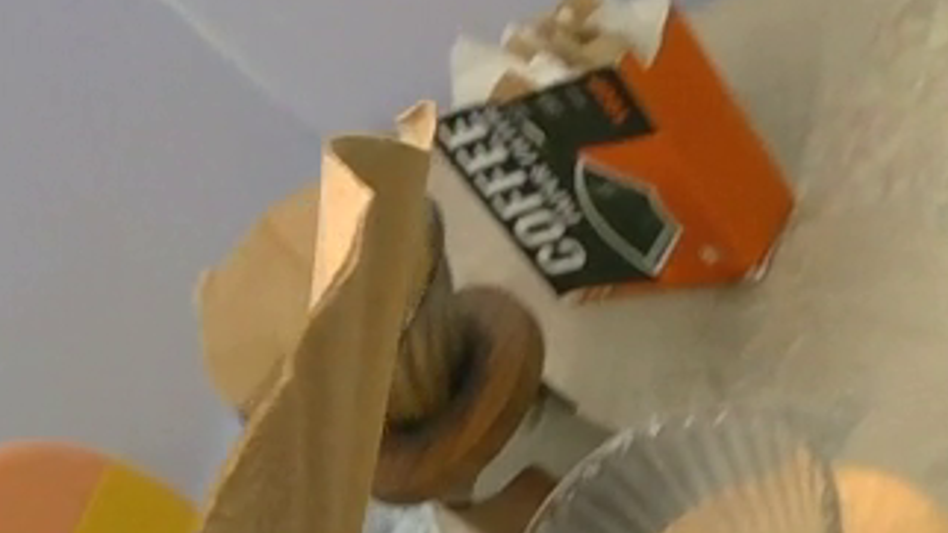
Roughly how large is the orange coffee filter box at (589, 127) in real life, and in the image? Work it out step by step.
Physical size: about 15.4 cm
Endpoints: (525, 24), (686, 285)
Size in the image = sqrt((686 - 525)^2 + (285 - 24)^2) = 307 px
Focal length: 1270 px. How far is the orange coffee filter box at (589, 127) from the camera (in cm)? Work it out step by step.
Depth = focal length * physical size / size in the image = 1270 * 15.4 / 307 = 63.7 cm
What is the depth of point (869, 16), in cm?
67.9
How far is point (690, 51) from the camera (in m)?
0.58
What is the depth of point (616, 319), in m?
0.68
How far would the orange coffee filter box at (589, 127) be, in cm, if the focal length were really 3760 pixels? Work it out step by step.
Depth = focal length * physical size / size in the image = 3760 * 15.4 / 307 = 188.6 cm
